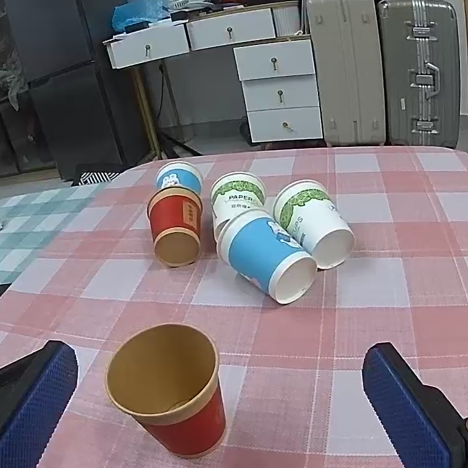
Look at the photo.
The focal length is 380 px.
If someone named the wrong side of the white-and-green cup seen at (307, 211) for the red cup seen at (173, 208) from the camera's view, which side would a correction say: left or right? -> left
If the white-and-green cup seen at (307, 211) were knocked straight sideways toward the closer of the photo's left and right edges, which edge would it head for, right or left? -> right
